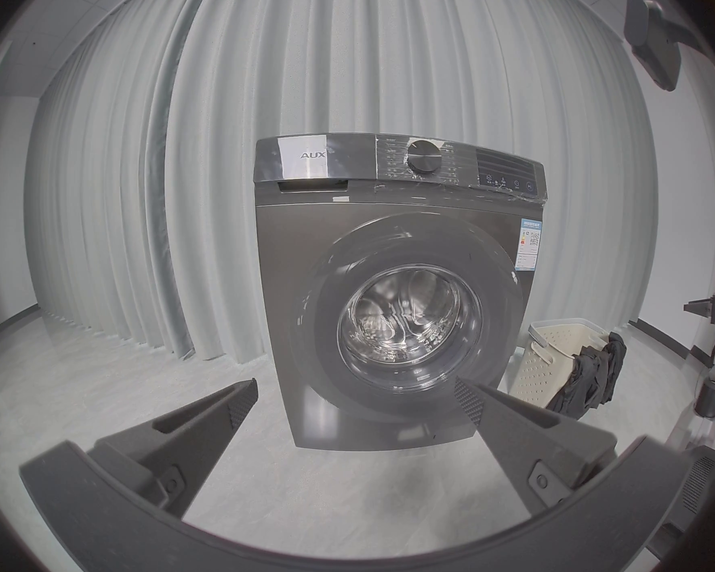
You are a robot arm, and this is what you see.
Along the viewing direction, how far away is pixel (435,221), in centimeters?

About 31.9 centimeters.

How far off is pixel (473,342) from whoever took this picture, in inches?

It's 16.9 inches away.

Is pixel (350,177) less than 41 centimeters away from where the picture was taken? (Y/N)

Y.

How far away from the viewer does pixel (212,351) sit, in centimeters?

About 94.5 centimeters from the camera.

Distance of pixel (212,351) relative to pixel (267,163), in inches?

They're about 40.9 inches apart.

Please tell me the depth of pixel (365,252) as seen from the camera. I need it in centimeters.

It's roughly 34.1 centimeters from the lens.

